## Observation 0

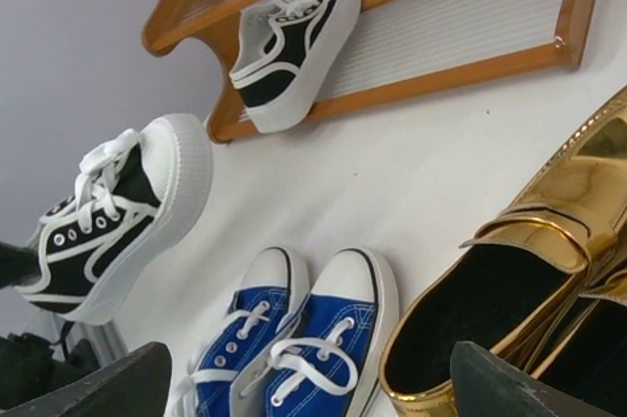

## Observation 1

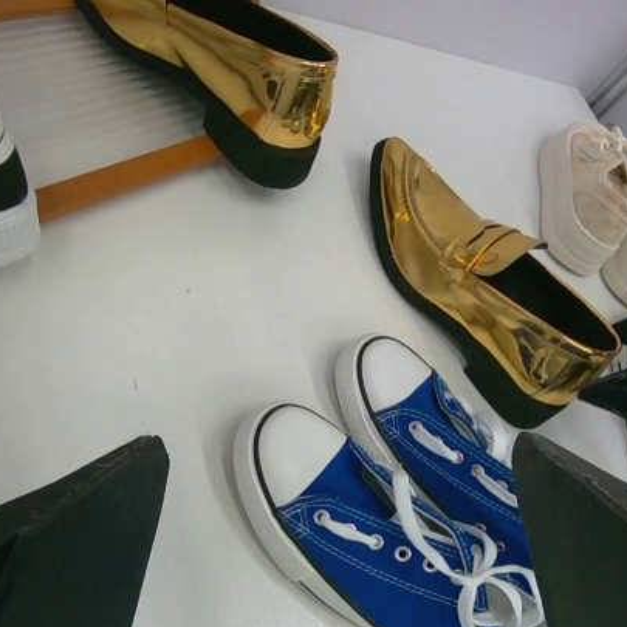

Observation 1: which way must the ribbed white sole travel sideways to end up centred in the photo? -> Left
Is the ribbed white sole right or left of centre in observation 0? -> Left
